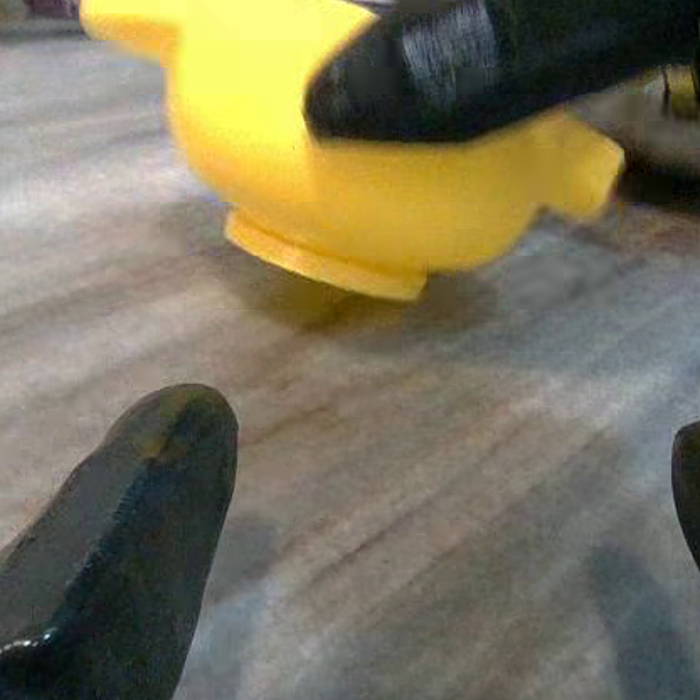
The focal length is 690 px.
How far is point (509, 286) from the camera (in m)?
0.217
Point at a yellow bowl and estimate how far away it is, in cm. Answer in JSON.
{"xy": [362, 217], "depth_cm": 15.0}
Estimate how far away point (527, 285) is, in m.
0.219
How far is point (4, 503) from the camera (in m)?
0.132
